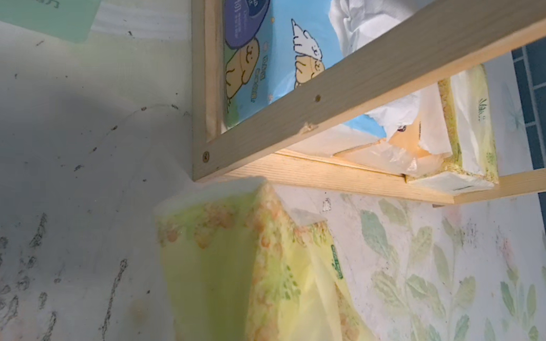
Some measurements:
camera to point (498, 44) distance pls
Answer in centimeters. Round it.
10 centimeters
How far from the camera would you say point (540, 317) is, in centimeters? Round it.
56 centimeters
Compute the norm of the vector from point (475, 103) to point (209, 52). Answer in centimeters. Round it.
25 centimeters
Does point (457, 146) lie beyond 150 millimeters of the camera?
yep
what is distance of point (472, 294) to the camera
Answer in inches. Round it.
17 inches
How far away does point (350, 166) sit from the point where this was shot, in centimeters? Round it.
29 centimeters
